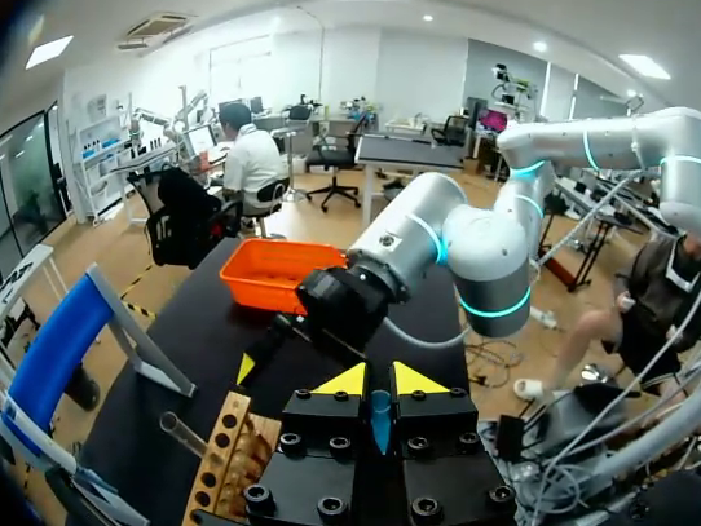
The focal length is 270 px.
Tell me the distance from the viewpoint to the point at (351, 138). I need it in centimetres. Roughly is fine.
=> Approx. 249 centimetres
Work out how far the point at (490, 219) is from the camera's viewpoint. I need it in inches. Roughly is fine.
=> Approx. 11 inches
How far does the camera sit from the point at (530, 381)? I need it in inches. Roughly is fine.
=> Approx. 43 inches
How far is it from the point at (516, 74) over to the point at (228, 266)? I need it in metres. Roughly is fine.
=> Approx. 5.63 metres
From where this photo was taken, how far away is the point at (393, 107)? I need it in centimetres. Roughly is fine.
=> Approx. 435 centimetres
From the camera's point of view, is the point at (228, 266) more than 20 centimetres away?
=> Yes
